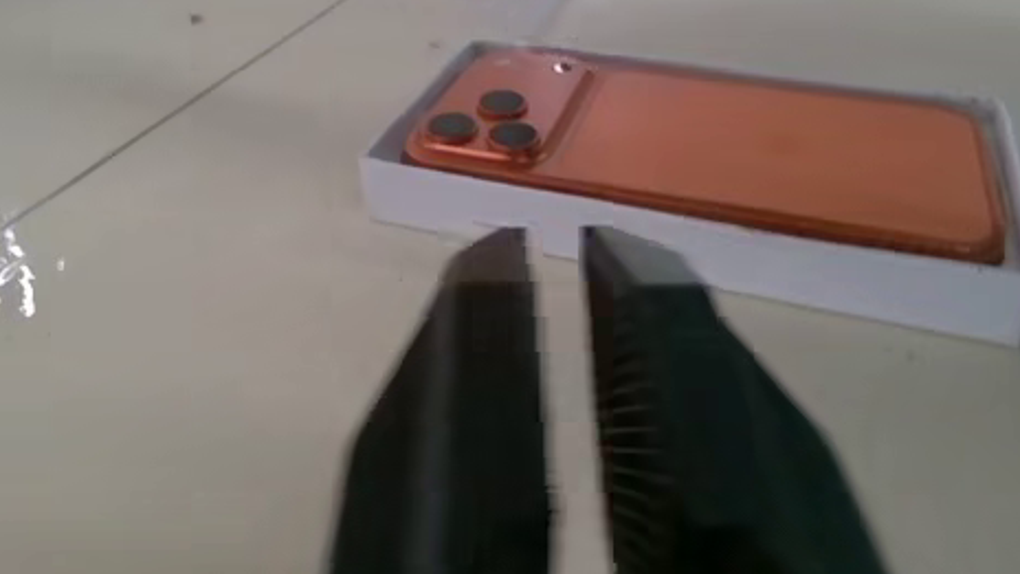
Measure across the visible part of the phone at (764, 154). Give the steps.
Real size ≈ 15.9 cm
Edges: (433, 105), (998, 189)
Size in pixels = √((998 − 433)² + (189 − 105)²) = 571 px
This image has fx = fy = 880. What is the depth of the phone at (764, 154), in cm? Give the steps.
Depth = focal length × real size ÷ size in pixels = 880 × 15.9 ÷ 571 = 24.5 cm
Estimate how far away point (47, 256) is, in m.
0.25
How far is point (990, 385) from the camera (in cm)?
19.4
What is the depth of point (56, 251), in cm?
25.1
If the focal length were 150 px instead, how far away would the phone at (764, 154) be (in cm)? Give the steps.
Depth = focal length × real size ÷ size in pixels = 150 × 15.9 ÷ 571 = 4.2 cm
